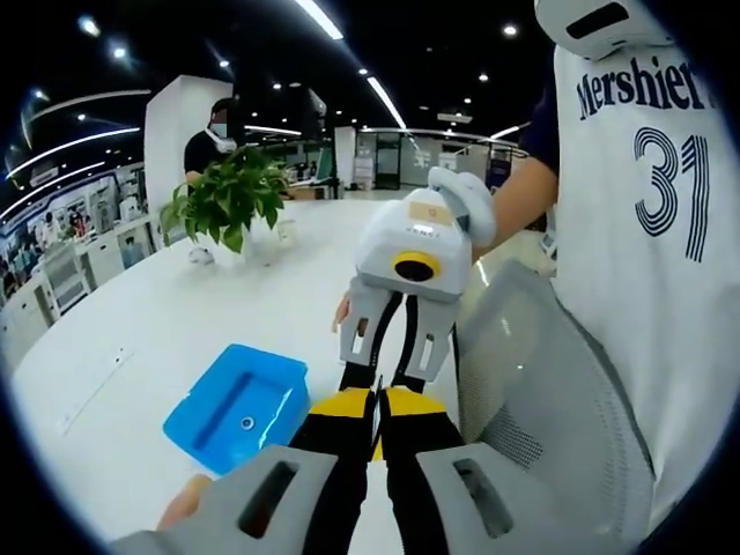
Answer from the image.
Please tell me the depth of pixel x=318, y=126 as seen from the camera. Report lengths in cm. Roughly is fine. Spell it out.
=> One hundred fifty-eight centimetres.
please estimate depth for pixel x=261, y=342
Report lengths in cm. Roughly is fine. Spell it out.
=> Thirty-seven centimetres.
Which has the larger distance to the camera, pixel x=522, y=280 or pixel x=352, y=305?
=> Pixel x=522, y=280.
